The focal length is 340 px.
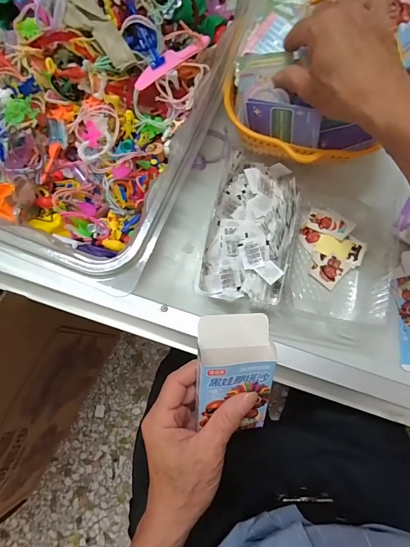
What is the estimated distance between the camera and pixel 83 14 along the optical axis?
1.209 feet

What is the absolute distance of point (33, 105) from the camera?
384 millimetres

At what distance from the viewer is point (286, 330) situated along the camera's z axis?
41.0 centimetres

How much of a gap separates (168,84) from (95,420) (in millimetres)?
964

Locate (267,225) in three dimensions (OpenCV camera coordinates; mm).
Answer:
(74, -57, 404)

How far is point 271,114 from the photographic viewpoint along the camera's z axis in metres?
0.377

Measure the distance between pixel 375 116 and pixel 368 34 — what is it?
7.4cm

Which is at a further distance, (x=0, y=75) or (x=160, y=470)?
(x=0, y=75)

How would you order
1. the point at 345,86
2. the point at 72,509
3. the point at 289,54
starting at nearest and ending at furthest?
the point at 345,86 → the point at 289,54 → the point at 72,509

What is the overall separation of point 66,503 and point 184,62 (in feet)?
3.704

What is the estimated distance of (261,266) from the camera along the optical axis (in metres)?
0.395

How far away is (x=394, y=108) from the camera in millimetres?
269

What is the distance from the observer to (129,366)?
41.80 inches

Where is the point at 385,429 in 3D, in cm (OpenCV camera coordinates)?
(25.1, 21.6, 47.5)

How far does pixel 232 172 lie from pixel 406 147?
18.4cm

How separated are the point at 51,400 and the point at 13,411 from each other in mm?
162

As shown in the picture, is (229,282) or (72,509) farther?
(72,509)

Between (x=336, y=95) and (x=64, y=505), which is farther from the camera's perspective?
(x=64, y=505)

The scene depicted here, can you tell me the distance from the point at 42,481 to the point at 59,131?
100.3 cm

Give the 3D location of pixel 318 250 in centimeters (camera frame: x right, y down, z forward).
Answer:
(14.3, -2.9, 42.8)

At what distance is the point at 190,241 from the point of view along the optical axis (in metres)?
0.438

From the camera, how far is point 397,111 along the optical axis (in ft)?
0.879

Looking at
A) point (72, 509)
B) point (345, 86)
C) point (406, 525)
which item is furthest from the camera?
point (72, 509)
